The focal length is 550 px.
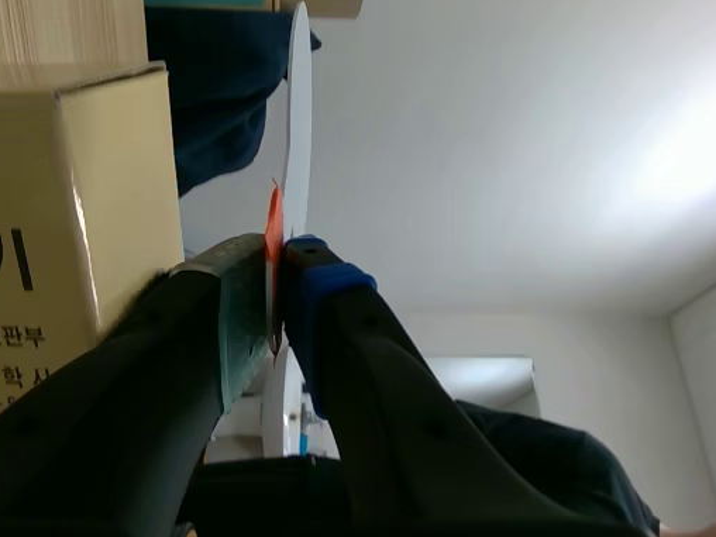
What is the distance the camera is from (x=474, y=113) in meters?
1.419

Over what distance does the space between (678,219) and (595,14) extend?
39.39 inches

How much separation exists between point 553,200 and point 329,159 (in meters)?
0.739

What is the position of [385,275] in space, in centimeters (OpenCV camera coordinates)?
(11.6, 2.9, 241.1)

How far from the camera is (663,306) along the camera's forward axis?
2609 mm

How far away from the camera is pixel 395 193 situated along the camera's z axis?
179.7 cm

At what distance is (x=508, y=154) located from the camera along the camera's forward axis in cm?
157.7

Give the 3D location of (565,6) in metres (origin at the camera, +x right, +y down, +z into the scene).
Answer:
(0.425, -0.536, 1.115)

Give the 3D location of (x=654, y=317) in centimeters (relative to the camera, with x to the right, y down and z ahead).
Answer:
(143.6, 23.8, 274.2)

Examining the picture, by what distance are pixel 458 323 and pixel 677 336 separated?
1009 millimetres

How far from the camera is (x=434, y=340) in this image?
2.801 m

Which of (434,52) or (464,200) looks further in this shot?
(464,200)

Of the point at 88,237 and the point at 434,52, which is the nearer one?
the point at 88,237

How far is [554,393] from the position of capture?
269.0 cm

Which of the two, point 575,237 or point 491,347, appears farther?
point 491,347

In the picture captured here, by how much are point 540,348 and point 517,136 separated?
1.527 m

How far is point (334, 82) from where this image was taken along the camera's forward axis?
1.331 m

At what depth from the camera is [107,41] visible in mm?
407

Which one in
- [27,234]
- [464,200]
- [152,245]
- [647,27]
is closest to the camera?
[27,234]

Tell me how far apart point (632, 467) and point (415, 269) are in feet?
4.447

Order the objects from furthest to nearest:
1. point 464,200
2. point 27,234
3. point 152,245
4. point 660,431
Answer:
point 660,431 > point 464,200 > point 152,245 > point 27,234

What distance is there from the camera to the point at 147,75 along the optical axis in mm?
208

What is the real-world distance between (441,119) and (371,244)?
772mm
